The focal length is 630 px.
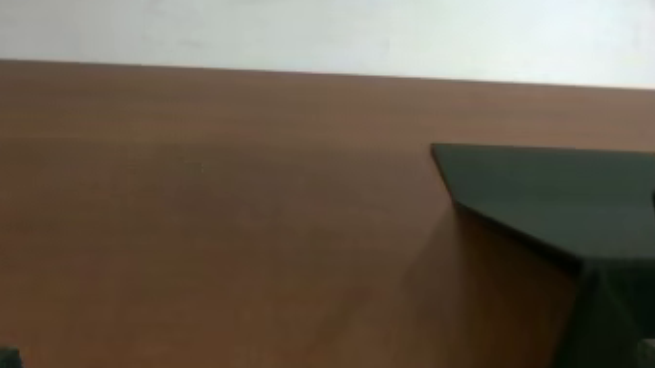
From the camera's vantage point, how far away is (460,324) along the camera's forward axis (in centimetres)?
35.3

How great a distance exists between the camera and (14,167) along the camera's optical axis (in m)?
0.442

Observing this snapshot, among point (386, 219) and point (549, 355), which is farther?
point (386, 219)

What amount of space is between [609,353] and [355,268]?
0.160 meters

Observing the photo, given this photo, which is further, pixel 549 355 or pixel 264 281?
pixel 264 281

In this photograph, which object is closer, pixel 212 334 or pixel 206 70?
pixel 212 334

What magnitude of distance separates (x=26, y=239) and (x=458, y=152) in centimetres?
32.7

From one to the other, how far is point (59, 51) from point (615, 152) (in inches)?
20.46

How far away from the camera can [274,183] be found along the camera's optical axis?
456mm

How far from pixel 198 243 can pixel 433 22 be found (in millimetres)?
352

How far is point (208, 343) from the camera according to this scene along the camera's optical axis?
1.065 ft

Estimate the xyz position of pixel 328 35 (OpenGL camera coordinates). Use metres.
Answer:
(0.001, 0.146, -0.615)

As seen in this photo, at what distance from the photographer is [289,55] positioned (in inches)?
24.47

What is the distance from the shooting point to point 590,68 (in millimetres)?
664

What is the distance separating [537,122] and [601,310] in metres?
0.346

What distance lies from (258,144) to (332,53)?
0.169 meters

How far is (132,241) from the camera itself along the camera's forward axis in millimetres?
387

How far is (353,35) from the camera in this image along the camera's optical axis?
2.027 feet

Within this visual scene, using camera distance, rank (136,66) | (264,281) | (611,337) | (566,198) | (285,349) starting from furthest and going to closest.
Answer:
(136,66) > (566,198) > (264,281) > (285,349) > (611,337)

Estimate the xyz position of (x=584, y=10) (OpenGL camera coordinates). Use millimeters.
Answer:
(261, 176, -627)

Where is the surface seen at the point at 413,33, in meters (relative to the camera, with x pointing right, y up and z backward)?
(0.086, 0.150, -0.623)

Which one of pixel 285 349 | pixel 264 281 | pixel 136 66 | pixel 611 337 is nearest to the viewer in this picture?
pixel 611 337

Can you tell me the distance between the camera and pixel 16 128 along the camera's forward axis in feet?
1.594
